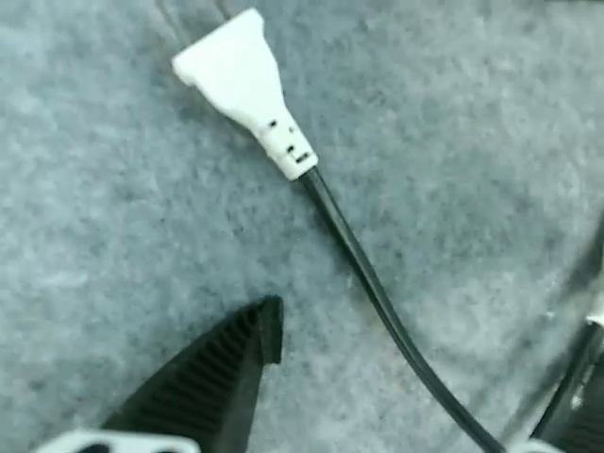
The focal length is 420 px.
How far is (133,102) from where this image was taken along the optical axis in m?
0.100

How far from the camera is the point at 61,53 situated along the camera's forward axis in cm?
9.5

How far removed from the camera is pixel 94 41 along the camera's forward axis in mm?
96

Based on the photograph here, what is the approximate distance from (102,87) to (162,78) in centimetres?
1.4

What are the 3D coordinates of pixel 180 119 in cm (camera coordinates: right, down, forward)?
(-3.2, -2.6, 10.2)

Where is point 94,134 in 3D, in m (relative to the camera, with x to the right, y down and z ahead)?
(-0.050, -0.021, 0.099)

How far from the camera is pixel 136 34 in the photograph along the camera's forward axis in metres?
0.098

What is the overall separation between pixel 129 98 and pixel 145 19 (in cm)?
1.8

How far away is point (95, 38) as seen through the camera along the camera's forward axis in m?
0.096

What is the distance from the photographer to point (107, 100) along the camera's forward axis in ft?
0.323

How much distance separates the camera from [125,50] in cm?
9.8

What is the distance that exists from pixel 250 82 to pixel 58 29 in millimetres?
44

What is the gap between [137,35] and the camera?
98mm

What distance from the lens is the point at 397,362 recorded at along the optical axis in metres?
0.127

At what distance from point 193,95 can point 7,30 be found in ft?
0.135

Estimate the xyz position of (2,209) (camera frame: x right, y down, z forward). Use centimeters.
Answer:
(-7.1, -0.4, 9.7)
